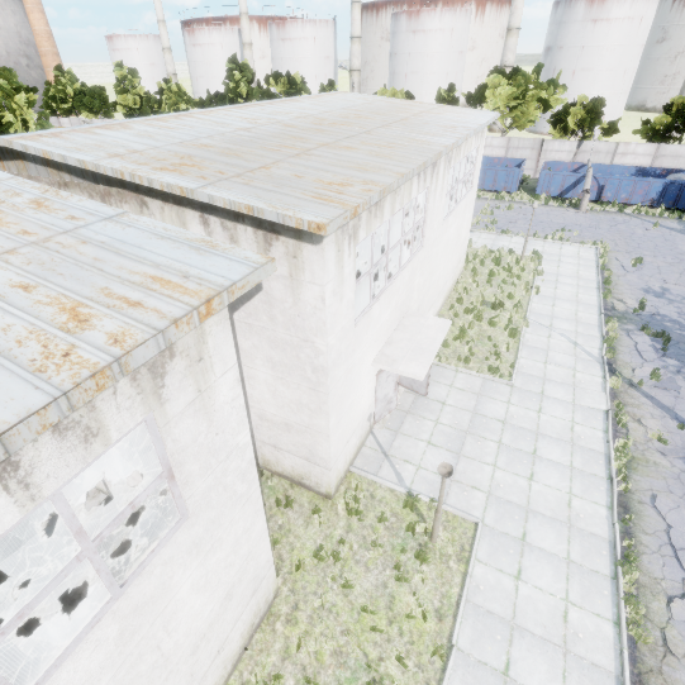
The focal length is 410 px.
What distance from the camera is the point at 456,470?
1236cm

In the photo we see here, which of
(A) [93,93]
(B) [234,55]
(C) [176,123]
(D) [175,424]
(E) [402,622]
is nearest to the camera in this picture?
(D) [175,424]

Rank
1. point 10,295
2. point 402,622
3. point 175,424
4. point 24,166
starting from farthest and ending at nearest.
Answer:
point 24,166 > point 402,622 > point 175,424 > point 10,295

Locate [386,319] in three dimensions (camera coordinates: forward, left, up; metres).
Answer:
(11.94, -1.28, 0.70)

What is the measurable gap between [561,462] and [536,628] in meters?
4.92

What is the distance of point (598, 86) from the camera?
57.3 metres

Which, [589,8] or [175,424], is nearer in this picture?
[175,424]

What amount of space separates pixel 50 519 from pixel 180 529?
8.01 m

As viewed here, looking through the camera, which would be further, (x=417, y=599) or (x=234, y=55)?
(x=234, y=55)

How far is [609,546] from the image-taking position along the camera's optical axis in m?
10.6

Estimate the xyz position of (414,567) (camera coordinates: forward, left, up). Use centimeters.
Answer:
(1009, -170, -537)

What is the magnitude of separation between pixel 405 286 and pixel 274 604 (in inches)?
361

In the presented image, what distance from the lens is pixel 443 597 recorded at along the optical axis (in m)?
9.59

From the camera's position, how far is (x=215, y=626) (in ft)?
23.7

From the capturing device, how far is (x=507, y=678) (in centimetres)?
843

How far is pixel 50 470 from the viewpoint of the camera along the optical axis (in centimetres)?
359

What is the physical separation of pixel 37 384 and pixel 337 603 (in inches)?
341

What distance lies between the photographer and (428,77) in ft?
215

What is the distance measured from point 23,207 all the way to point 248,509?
6028 millimetres

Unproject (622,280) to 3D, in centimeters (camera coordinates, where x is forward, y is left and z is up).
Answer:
(2236, -1509, 342)

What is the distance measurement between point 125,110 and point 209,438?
2885 inches

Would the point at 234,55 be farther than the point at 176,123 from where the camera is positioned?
Yes

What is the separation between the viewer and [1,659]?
6.77 m
